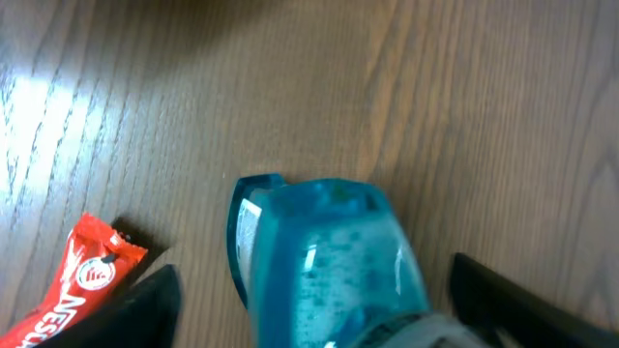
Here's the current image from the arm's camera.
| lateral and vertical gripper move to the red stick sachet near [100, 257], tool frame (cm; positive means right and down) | [-9.6, 2.5] |
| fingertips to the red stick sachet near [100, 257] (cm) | 10.8 |
